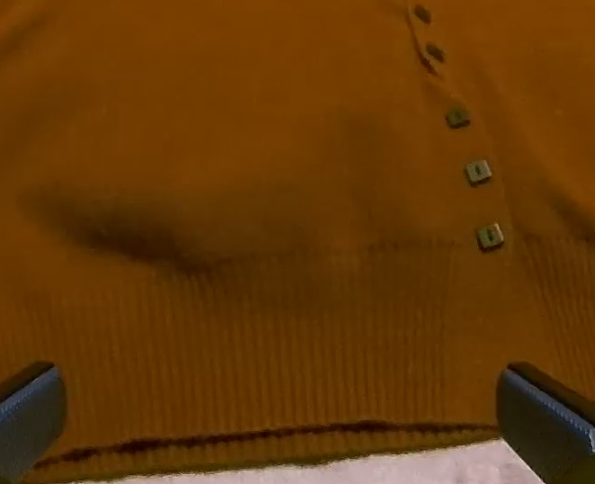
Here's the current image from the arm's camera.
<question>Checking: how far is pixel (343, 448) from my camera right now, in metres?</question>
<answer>Around 0.229 m.</answer>
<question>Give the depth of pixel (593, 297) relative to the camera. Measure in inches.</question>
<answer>It's 9.7 in away.</answer>
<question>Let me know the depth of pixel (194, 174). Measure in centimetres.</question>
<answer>Somewhere near 26.6 cm.</answer>
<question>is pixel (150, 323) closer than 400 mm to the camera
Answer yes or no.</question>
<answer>Yes.</answer>
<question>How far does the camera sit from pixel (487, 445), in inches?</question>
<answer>Somewhere near 9.1 in.</answer>
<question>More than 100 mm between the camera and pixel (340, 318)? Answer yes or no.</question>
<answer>Yes.</answer>
